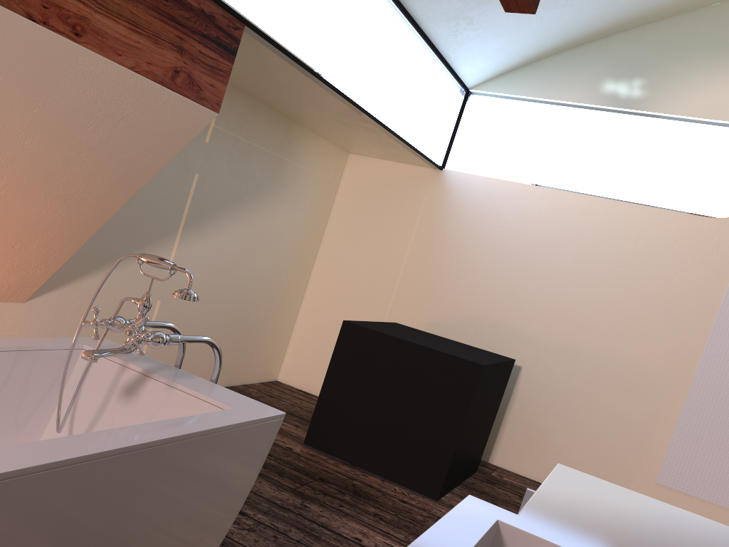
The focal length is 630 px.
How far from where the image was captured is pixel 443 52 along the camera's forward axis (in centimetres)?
407

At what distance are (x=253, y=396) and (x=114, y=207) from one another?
2.14m

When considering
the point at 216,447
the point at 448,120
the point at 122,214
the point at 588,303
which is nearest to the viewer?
the point at 216,447

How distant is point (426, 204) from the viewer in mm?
4695

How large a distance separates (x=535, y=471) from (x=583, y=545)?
3566 millimetres

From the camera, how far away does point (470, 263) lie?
4515mm

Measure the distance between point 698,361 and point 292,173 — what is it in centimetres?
290

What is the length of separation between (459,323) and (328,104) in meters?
1.84

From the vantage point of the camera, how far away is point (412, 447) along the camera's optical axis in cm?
346

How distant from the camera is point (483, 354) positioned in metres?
3.83

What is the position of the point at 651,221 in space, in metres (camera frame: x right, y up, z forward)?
(1.84, 0.50, 4.03)

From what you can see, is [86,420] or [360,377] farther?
[360,377]

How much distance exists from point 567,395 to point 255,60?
112 inches

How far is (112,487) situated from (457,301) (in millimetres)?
3447

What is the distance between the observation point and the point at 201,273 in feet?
12.8

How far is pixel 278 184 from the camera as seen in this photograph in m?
4.32

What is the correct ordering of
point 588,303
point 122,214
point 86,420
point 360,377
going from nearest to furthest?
point 86,420, point 122,214, point 360,377, point 588,303

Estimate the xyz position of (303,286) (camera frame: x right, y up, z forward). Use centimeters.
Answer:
(-49, 10, 503)

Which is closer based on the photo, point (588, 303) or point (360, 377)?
point (360, 377)

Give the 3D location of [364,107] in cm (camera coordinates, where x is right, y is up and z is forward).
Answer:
(0, 105, 348)

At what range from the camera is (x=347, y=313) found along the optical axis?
4907 millimetres

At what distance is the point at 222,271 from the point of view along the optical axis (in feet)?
13.4

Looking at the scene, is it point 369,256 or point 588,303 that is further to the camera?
point 369,256
